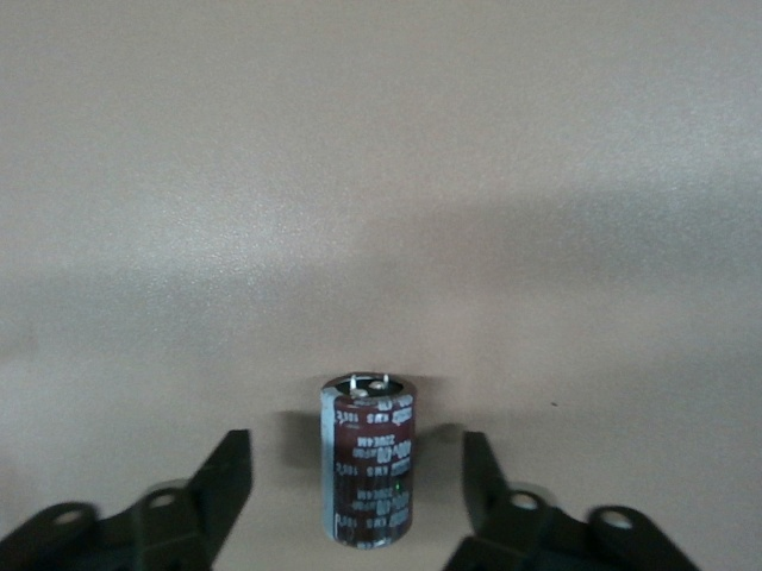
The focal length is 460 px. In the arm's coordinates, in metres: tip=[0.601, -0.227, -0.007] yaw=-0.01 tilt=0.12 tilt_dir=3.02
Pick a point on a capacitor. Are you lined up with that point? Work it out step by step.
Capacitor: at (368, 463)
Going straight down, the gripper lands at: (355, 464)
Offset right in the picture ≈ 0.009 m
Offset up in the picture ≈ 0.014 m
Picture right, in the arm's axes = (cos(yaw), sin(yaw)) = (cos(-0.01), sin(-0.01)) = (1.000, -0.010)
Picture up, in the arm's axes = (-sin(yaw), cos(yaw)) = (0.010, 1.000)
Move = offset right × picture right + offset up × picture up = 0.009 × (1.000, -0.010) + 0.014 × (0.010, 1.000) = (0.009, 0.014) m
Goal = tip + move = (0.601, -0.227) + (0.009, 0.014) = (0.610, -0.213) m
Distance to move = √(0.009² + 0.014²) = 0.017 m
Lined up (within 0.02 m)? 0.017 < 0.02, so yes
